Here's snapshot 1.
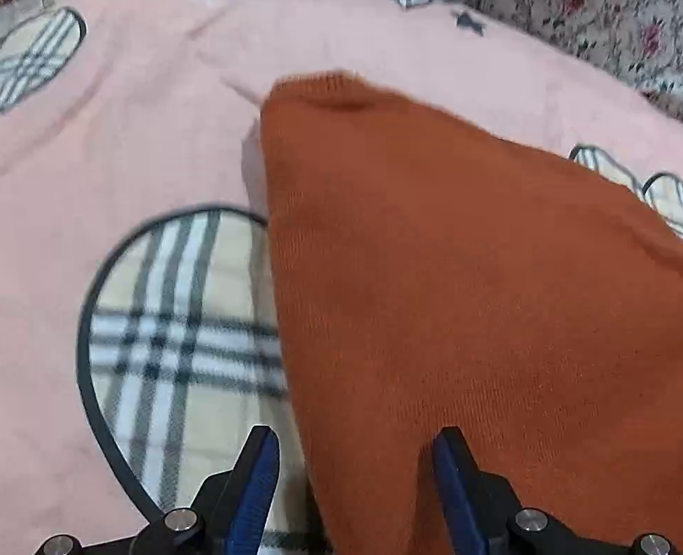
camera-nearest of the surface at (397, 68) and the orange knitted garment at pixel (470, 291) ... The orange knitted garment at pixel (470, 291).
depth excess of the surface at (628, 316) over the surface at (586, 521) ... 48 mm.
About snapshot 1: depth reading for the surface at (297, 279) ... 154 mm.
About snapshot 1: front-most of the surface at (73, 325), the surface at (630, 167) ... The surface at (73, 325).
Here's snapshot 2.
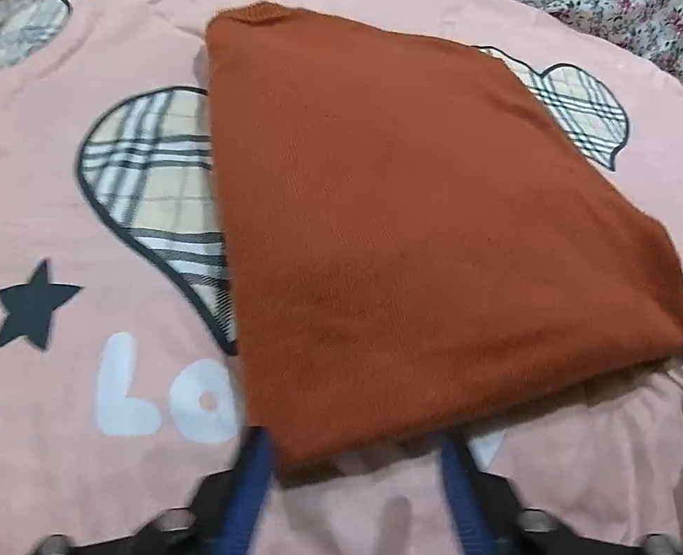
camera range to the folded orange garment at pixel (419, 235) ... 166 mm.
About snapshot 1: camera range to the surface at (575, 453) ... 126 mm.
